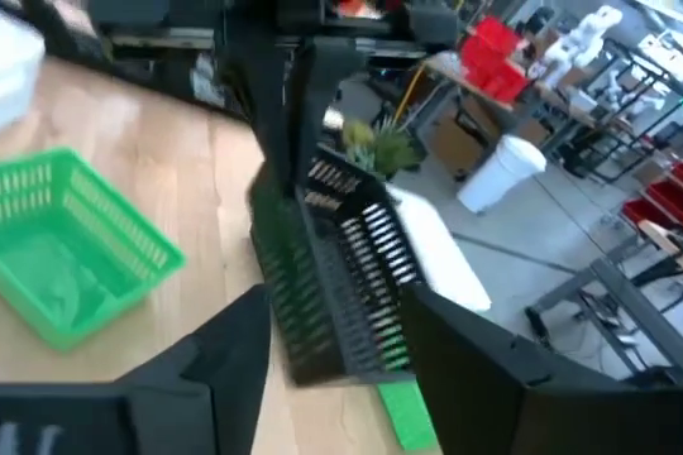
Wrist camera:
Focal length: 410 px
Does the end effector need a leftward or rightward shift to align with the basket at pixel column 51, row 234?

left

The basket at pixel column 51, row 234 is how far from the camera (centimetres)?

34.6 centimetres

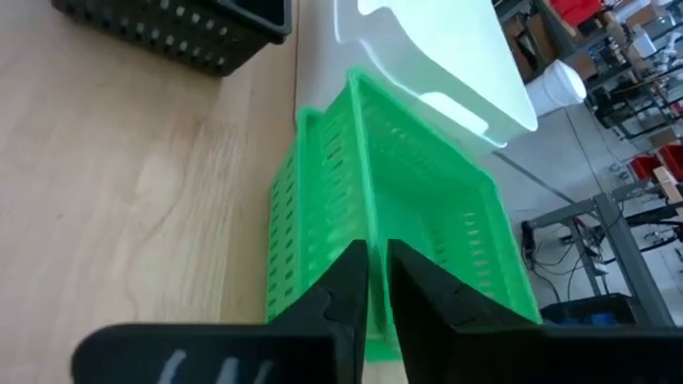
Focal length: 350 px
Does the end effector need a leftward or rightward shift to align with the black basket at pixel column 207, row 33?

left

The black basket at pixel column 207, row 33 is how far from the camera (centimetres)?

16.8 centimetres

